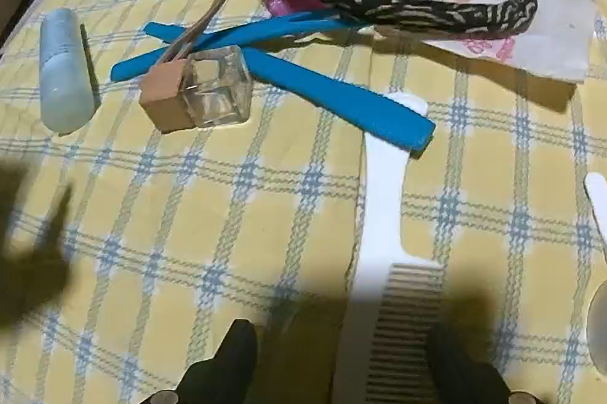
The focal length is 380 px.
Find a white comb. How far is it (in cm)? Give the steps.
Pixel: (381, 383)
Endpoints: (349, 299), (438, 308)
Span in the image = sqrt((438 - 349)^2 + (308 - 299)^2) = 89 px
Physical span: about 3.0 cm
Distance = focal length * physical span / span in the image = 380 * 3.0 / 89 = 12.8 cm
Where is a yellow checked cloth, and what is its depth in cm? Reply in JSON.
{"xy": [187, 233], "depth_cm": 13.4}
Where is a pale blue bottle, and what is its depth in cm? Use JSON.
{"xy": [67, 103], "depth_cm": 15.5}
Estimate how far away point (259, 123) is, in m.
0.149
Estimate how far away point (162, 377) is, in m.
0.117
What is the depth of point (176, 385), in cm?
11.6
